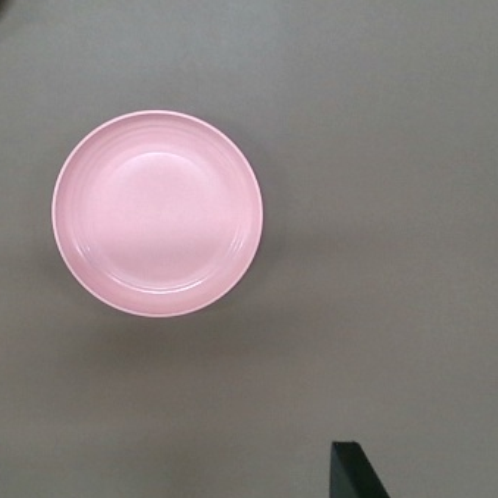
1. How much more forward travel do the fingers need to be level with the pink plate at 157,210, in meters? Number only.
0.397
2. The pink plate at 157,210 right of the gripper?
no
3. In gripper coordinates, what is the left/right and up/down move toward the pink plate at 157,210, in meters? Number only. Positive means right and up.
(-0.031, 0.056)
